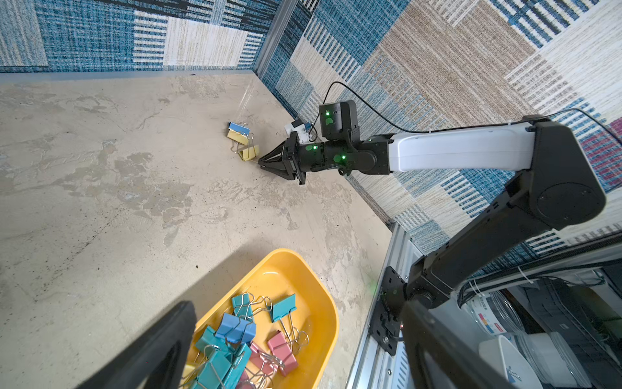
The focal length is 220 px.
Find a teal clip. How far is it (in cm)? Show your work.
Pixel: (283, 307)
Edges: (271, 314), (295, 302)
Size in the image = √((295 - 271)² + (314 - 302)²) = 27 px
Physical size ≈ 4.5 cm
Distance from the camera = focal length × physical size / size in the image = 220 × 4.5 / 27 = 36.7 cm
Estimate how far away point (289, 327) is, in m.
0.37
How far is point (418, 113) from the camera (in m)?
0.59
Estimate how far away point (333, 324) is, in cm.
35.4
